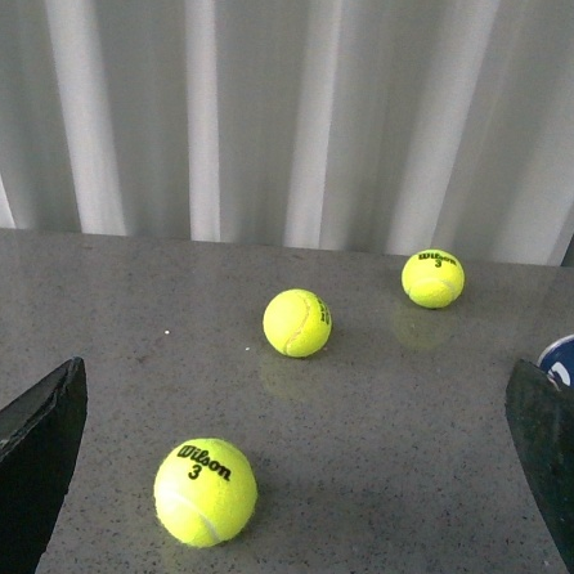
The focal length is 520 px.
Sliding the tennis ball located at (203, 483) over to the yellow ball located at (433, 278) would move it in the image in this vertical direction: up.
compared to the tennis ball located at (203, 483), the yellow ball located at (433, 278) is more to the right in this shot.
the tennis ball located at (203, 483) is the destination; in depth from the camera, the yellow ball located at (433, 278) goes closer
